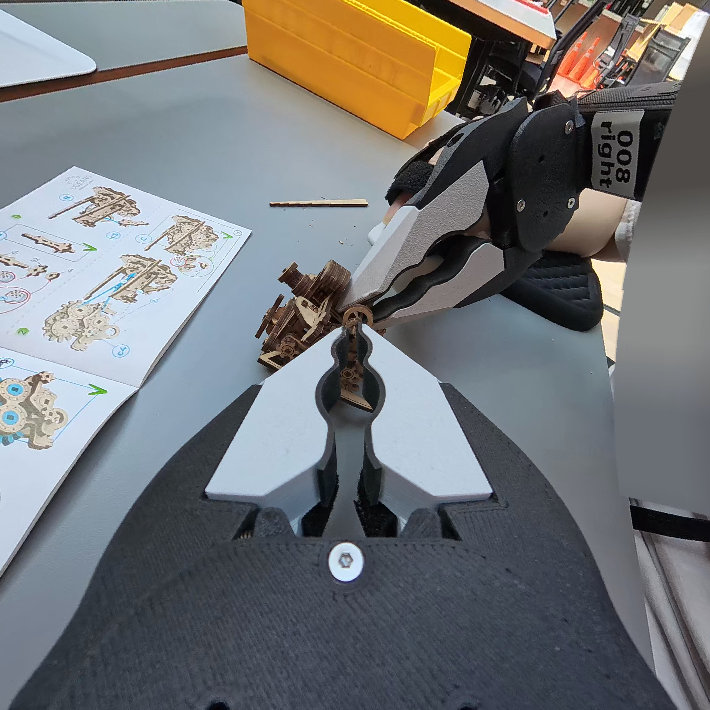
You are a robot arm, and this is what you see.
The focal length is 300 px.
point-to-point distance the point at x=431, y=53–the point at x=543, y=0 (inches)	268
the point at x=97, y=283/the point at x=115, y=23 farther from lens	point at x=115, y=23
camera range to the point at x=543, y=0 (inches)	171
